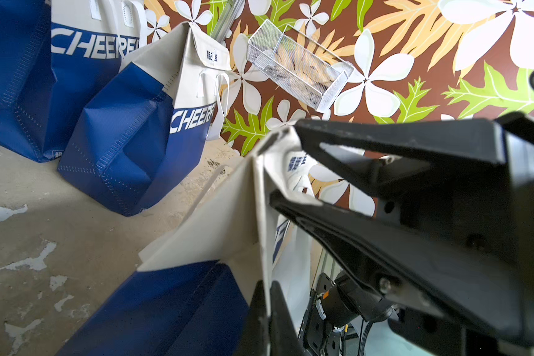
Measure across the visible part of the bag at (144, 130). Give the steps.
Physical size: about 27.9 cm
Edge pixels: (91, 196), (217, 42)
Size in the image = sqrt((217 - 91)^2 + (196 - 42)^2) = 199 px
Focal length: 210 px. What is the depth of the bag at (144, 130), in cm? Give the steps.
Depth = focal length * physical size / size in the image = 210 * 27.9 / 199 = 29.4 cm
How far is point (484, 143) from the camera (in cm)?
8.0
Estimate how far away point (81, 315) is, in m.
0.213
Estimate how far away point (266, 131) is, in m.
0.752
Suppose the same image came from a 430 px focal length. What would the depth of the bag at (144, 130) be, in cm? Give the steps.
Depth = focal length * physical size / size in the image = 430 * 27.9 / 199 = 60.3 cm
